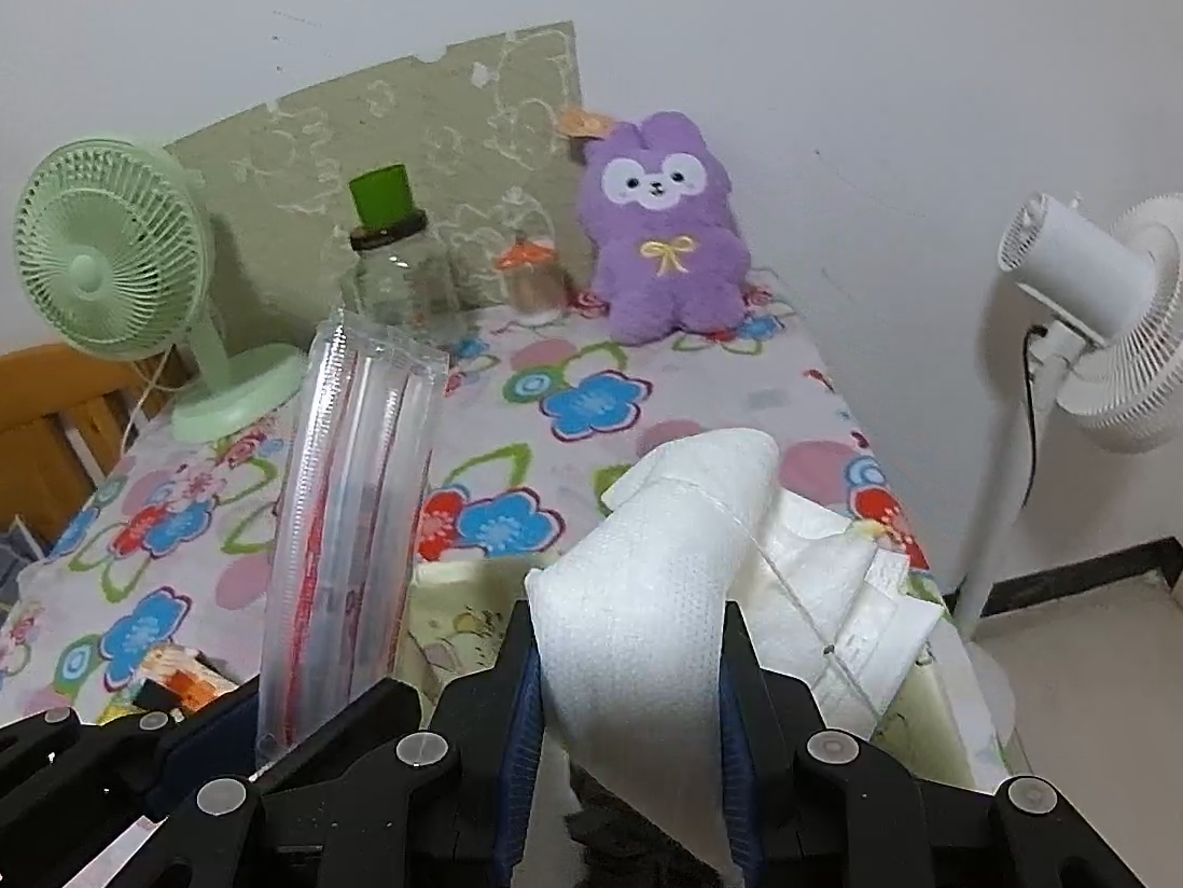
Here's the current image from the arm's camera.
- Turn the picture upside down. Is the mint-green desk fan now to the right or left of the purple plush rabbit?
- Right
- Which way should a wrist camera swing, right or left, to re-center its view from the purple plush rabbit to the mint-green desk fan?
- Left
